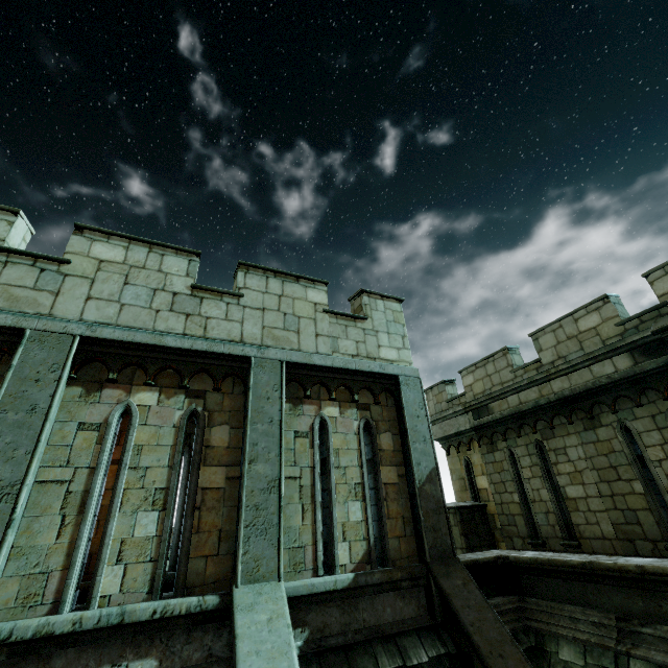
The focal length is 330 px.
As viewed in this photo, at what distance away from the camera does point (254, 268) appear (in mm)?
7027

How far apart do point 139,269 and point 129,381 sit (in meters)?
2.03

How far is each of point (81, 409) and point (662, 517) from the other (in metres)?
11.1

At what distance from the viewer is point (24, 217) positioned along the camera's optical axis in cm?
568

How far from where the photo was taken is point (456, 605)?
5.03m

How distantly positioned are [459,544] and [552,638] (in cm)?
506

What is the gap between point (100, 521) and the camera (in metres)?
6.79

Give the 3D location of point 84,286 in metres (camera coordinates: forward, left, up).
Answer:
(5.43, 4.06, 0.77)

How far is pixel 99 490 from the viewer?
14.8ft

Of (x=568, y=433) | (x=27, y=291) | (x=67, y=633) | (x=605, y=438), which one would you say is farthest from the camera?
(x=568, y=433)

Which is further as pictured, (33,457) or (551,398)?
(551,398)

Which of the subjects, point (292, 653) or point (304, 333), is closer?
point (292, 653)

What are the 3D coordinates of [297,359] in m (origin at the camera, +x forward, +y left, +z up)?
(6.41, 0.69, -0.49)

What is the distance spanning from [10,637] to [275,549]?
2858 millimetres

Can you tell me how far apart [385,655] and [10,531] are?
503 cm

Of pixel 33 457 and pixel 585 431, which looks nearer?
pixel 33 457

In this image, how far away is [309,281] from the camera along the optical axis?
7.51 metres

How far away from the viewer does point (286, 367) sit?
20.9ft

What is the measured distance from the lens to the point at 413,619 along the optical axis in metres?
5.31

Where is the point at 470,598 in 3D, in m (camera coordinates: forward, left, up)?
(5.21, -2.12, -4.12)

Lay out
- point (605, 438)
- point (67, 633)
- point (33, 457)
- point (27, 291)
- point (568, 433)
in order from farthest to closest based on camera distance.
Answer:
1. point (568, 433)
2. point (605, 438)
3. point (27, 291)
4. point (33, 457)
5. point (67, 633)

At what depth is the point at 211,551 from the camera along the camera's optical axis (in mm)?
4695

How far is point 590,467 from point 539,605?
13.2 ft
